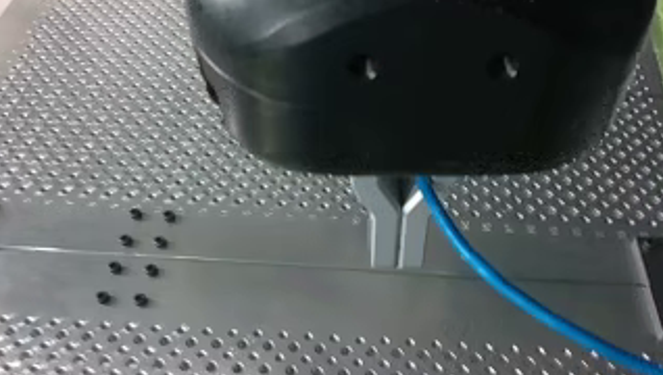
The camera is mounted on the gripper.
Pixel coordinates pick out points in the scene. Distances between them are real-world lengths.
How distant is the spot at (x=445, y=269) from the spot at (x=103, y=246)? I get 29.5 centimetres.
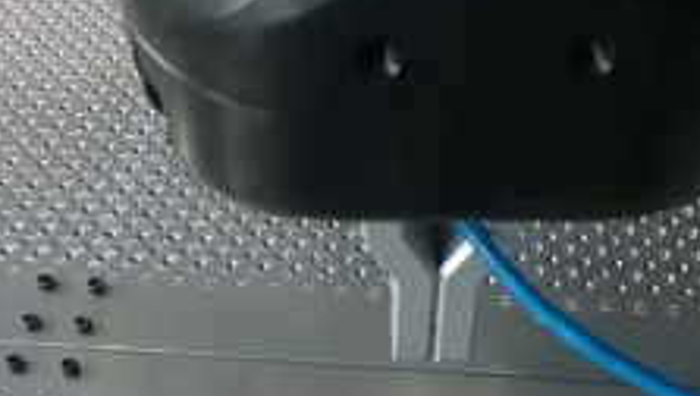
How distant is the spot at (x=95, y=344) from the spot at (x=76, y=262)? I get 6.7 centimetres.
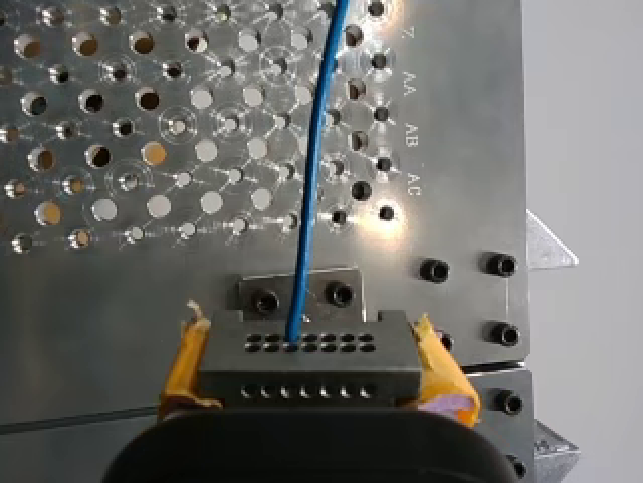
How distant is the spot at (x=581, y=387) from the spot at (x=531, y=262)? I get 8.8 centimetres.
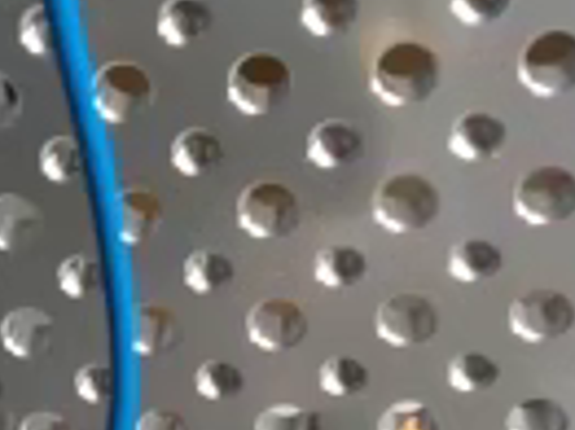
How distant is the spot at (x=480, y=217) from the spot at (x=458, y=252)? I get 0.7 centimetres.
